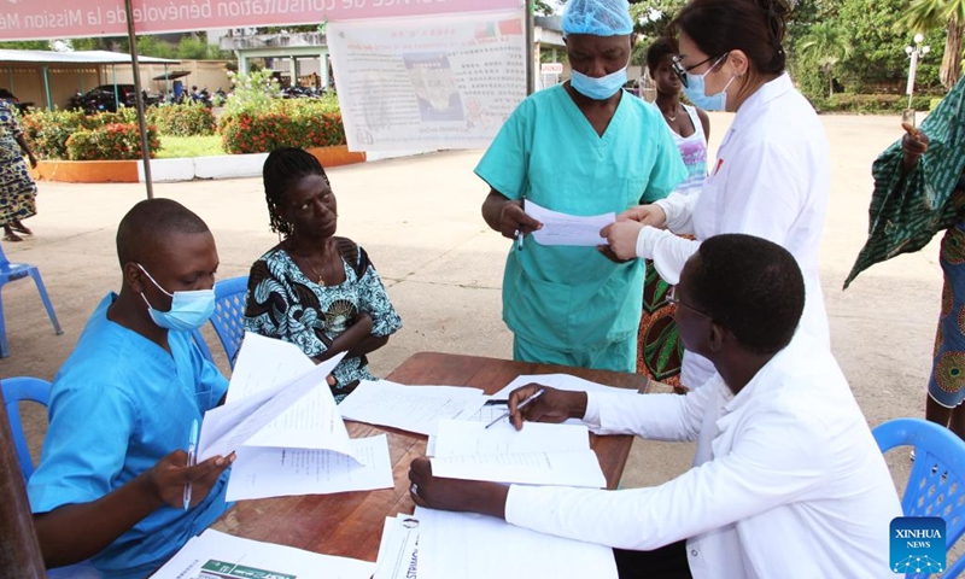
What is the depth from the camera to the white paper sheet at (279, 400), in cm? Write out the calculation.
Edge pixels: (201, 426), (345, 353)
Physical size across the line of sight ≈ 28.5 cm
Size in pixels = √((345 - 201)² + (426 - 353)²) = 161 px
Focal length ≈ 700 px
Distance from the camera = focal length × physical size / size in pixels = 700 × 28.5 / 161 = 123.9 cm
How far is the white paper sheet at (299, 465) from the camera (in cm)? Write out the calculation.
Edge pixels: (229, 476), (391, 460)
Physical size across the line of sight ≈ 33.7 cm
Size in pixels = √((391 - 229)² + (476 - 460)²) = 163 px
Distance from the camera = focal length × physical size / size in pixels = 700 × 33.7 / 163 = 144.7 cm
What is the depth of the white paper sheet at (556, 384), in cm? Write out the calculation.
Edge pixels: (492, 395), (638, 390)
Physical size across the line of sight ≈ 39.4 cm
Size in pixels = √((638 - 492)² + (395 - 390)²) = 146 px
Distance from the camera = focal length × physical size / size in pixels = 700 × 39.4 / 146 = 188.9 cm
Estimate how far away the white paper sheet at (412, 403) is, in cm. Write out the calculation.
Edge pixels: (338, 404), (481, 417)
Physical size across the line of sight ≈ 36.5 cm
Size in pixels = √((481 - 338)² + (417 - 404)²) = 144 px
Distance from the camera = focal length × physical size / size in pixels = 700 × 36.5 / 144 = 177.4 cm
